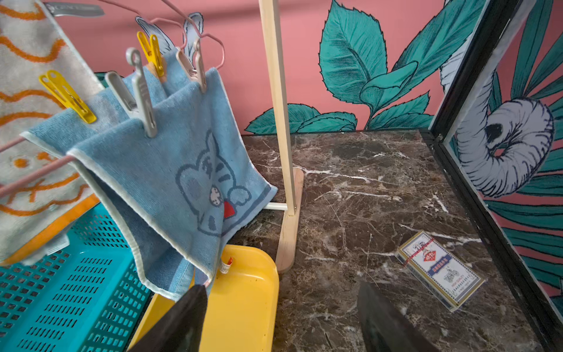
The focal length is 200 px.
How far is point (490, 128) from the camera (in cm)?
40.3
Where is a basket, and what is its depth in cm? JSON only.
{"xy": [73, 301], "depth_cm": 32.5}
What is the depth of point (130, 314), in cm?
26.9
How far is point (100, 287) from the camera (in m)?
0.333
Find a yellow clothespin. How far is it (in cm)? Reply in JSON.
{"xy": [53, 81], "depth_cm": 20.6}
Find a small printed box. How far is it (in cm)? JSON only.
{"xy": [450, 280], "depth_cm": 26.5}
